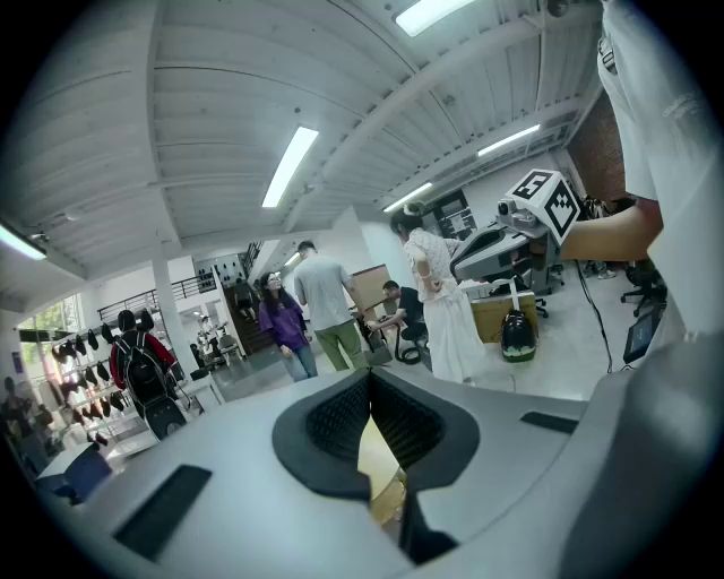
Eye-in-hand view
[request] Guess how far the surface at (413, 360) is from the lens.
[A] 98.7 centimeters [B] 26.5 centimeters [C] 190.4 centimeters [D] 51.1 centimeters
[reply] C
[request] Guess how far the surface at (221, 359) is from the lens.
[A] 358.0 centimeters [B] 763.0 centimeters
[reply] A
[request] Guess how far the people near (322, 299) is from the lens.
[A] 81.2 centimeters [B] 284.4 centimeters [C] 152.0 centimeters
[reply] C
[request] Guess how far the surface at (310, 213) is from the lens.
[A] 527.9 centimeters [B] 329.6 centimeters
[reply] B
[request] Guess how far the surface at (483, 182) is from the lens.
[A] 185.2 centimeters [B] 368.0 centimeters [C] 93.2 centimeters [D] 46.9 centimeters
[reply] B
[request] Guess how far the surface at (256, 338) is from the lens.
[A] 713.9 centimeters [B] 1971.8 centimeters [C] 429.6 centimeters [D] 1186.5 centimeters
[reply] C
